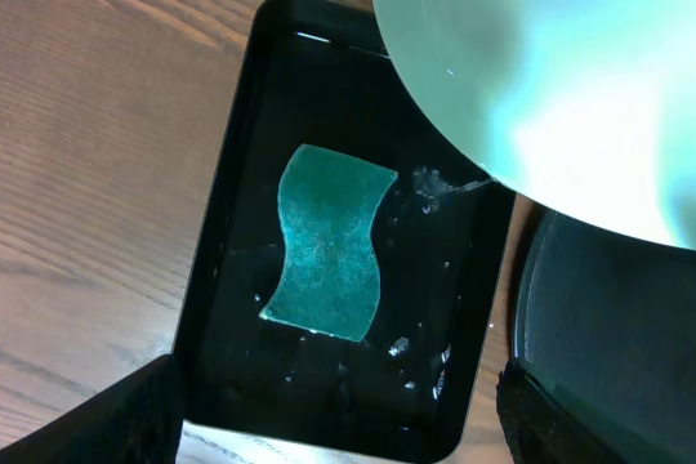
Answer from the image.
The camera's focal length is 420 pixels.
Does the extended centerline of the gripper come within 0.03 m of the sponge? no
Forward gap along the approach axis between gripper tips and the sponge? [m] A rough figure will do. about 0.18 m
